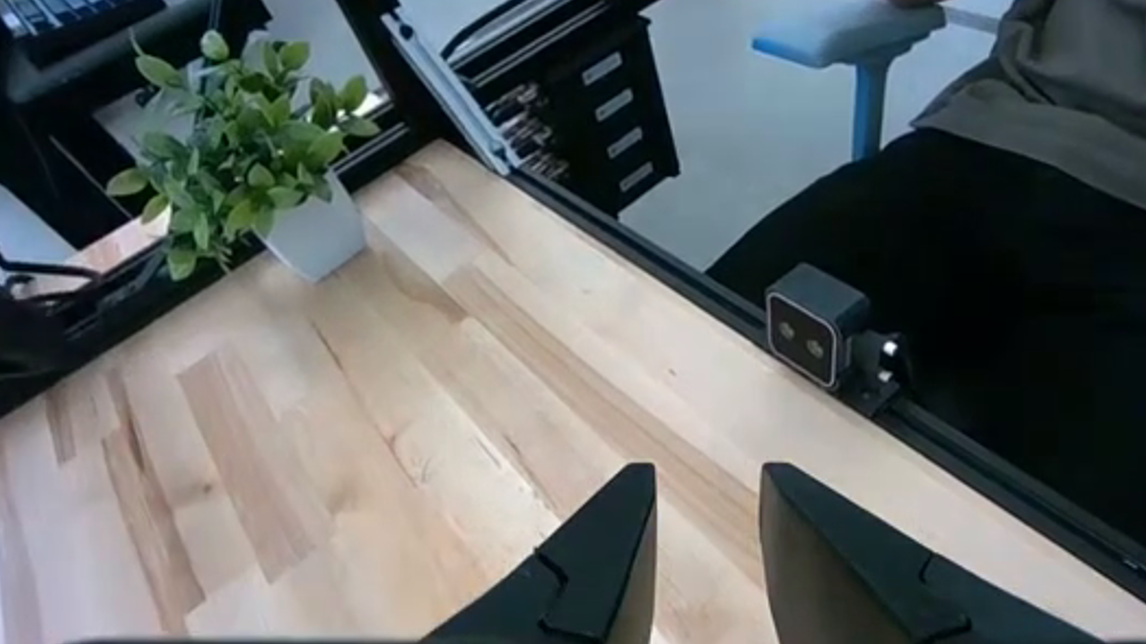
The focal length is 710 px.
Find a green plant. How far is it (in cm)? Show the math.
Location: (230, 175)
Endpoints: (116, 196), (304, 76)
Size in the image = √((304 − 116)² + (196 − 76)²) = 223 px
True size ≈ 13.7 cm
Distance from the camera = focal length × true size ÷ size in the image = 710 × 13.7 ÷ 223 = 43.6 cm
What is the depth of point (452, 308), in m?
0.466
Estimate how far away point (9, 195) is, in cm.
86.3
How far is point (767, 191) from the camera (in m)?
1.659
